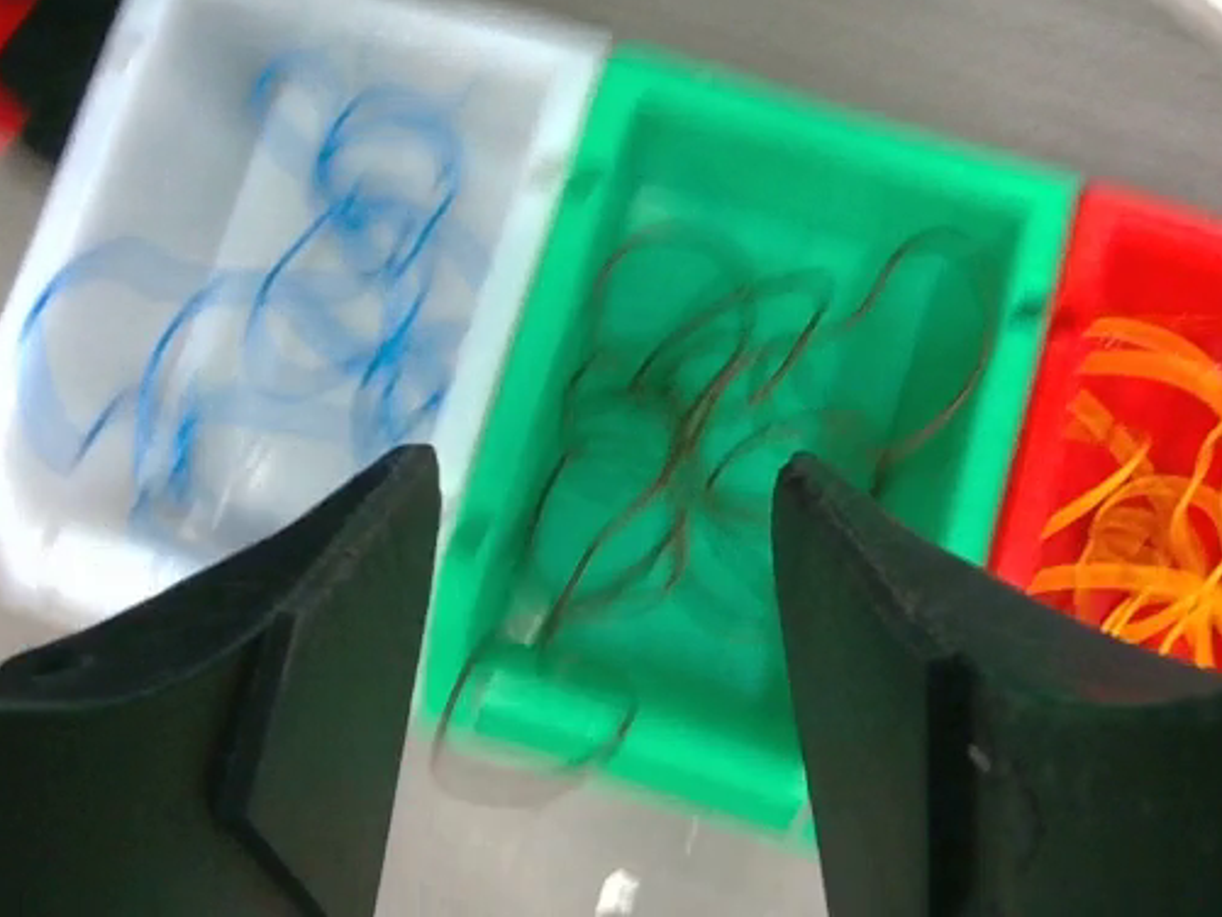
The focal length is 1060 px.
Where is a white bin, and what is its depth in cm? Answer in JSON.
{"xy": [269, 367], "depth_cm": 32.5}
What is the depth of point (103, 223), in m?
0.27
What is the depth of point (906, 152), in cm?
25.8
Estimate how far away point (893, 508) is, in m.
0.29
